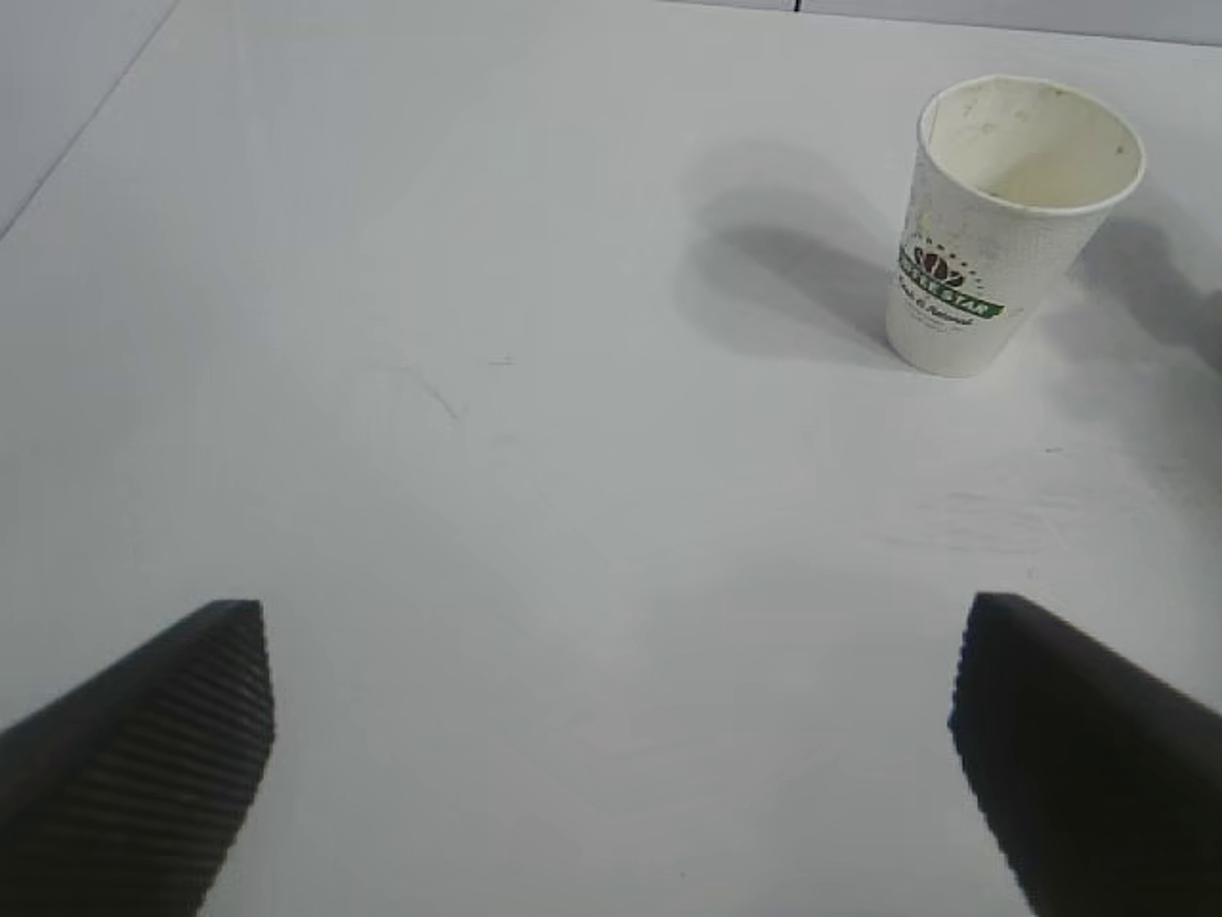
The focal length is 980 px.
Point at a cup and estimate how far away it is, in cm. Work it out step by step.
Pixel: (1024, 161)
Edges: (917, 159), (1059, 275)
Size in pixels = √((1059 − 917)² + (275 − 159)²) = 183 px
Physical size ≈ 7.9 cm
Distance from the camera = focal length × physical size ÷ size in pixels = 980 × 7.9 ÷ 183 = 42.3 cm
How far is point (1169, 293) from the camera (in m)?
0.52
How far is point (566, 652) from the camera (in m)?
0.39
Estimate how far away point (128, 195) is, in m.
0.55
